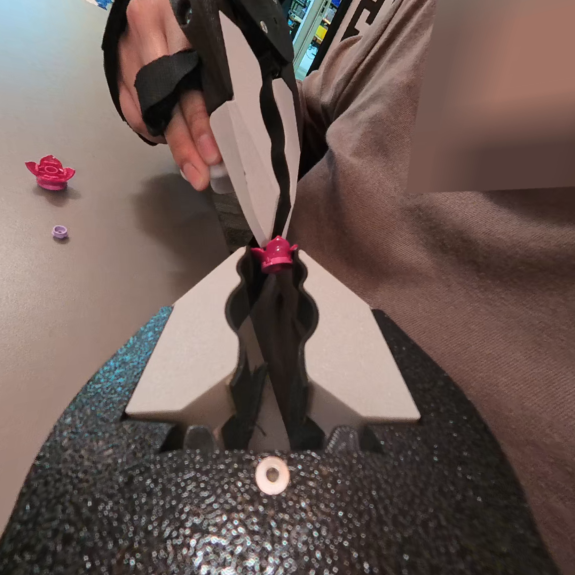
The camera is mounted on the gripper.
Operator: What's the distance to the grey table at (25,91) from the camera position (centimeters)? Number only.
Robot: 20.6
Operator: Which of these is closer to the viewer: pixel (115,383) or pixel (565,498)?
Robot: pixel (115,383)
Operator: Can you tell me which is farther away, pixel (313,226) or pixel (225,220)?
Robot: pixel (225,220)
Operator: Distance from camera: which is greater, pixel (182,17) or pixel (46,280)?
Robot: pixel (46,280)
Operator: Please determine how far apart pixel (46,280) and the grey table at (25,91) are. [centimeters] Number only.
Robot: 18.7
Operator: Guess how far pixel (2,390) is from the lens. [centimeters] Number only.
Robot: 10.7
Operator: Pixel (2,390) from pixel (313,226), distance (centimeters)? Number only.
Robot: 18.6
Operator: Using depth, how far is pixel (182,17) from pixel (225,220) (centimeters)? Number only.
Robot: 14.3
